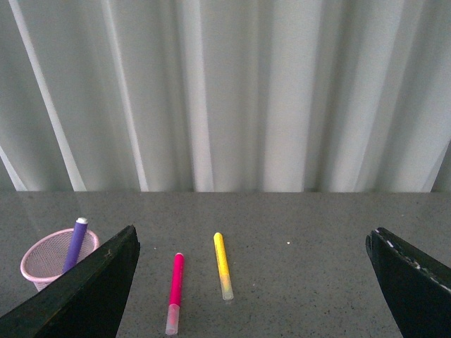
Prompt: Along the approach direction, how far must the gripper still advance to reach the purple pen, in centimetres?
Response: 17.8 cm.

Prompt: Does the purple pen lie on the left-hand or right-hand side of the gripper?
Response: Left, that's it.

